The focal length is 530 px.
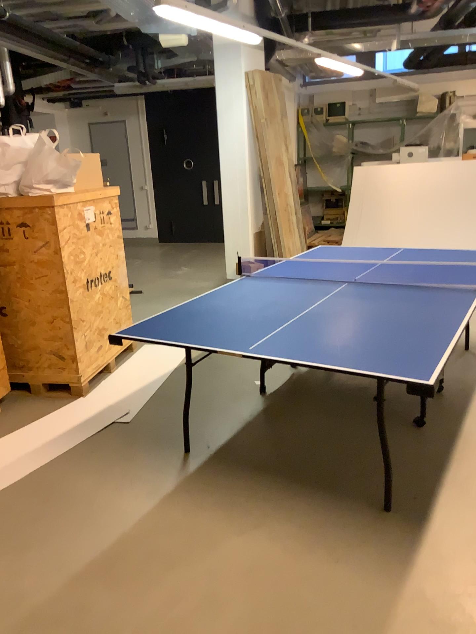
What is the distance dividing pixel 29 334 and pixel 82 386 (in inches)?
20.1

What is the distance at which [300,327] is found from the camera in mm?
2475

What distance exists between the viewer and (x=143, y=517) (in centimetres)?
236

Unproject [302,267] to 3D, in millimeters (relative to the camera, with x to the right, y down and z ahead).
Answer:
(454, -295, 3641)

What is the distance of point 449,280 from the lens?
10.1 feet

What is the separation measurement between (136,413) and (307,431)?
3.66 feet

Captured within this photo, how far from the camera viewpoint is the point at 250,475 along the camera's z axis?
2.64 m

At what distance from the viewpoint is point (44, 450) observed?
2.96 meters

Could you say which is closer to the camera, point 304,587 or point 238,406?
point 304,587

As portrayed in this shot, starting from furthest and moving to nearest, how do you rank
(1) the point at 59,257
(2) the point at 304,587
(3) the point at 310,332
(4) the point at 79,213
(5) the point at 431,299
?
(4) the point at 79,213
(1) the point at 59,257
(5) the point at 431,299
(3) the point at 310,332
(2) the point at 304,587

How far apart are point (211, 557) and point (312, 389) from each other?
5.46ft

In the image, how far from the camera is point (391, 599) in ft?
6.13

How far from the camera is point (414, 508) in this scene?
2.34m

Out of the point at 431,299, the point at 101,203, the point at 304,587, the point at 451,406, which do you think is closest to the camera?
the point at 304,587

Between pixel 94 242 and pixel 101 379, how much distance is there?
3.39ft

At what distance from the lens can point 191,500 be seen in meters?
2.47

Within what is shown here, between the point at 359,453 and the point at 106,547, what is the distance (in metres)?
1.35

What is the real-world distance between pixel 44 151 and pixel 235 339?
197cm

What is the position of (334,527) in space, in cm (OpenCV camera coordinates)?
(42, 93, 224)

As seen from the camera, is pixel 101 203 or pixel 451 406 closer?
pixel 451 406

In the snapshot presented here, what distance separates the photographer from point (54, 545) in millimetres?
2219

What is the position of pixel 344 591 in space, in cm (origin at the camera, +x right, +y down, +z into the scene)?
(39, 102, 191)
